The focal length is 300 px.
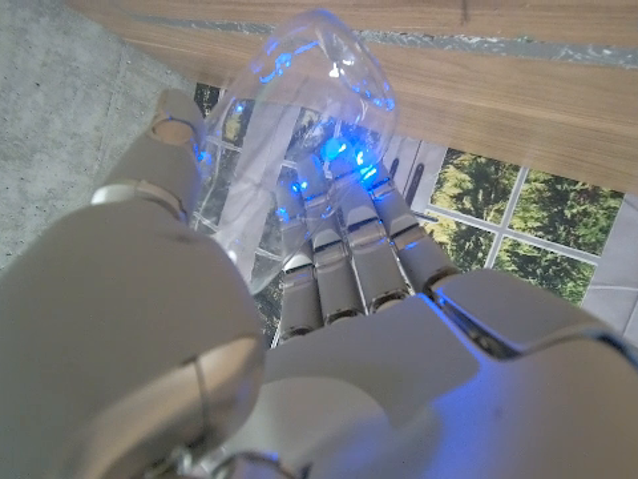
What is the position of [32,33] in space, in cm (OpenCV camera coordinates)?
(-52.4, -34.6, 58.1)

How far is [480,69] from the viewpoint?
0.24 m

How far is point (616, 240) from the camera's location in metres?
0.36

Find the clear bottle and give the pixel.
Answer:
(299,120)

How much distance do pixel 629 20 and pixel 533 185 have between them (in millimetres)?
296

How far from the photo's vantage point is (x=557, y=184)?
39.5cm

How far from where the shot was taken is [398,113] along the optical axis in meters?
0.42

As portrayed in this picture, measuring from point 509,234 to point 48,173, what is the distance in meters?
0.89

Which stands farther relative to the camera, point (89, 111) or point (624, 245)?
point (89, 111)

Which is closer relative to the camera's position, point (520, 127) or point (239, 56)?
point (520, 127)

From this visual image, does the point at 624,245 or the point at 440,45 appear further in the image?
the point at 624,245

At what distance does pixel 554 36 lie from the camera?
181 mm

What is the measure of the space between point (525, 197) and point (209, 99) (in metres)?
0.75

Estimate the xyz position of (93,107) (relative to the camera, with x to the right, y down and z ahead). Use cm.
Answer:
(-49.3, -26.7, 68.4)

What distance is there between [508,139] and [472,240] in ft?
0.48

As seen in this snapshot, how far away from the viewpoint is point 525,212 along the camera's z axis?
0.41 meters

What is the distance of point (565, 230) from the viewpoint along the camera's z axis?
1.266 ft

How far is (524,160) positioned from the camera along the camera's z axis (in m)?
0.39
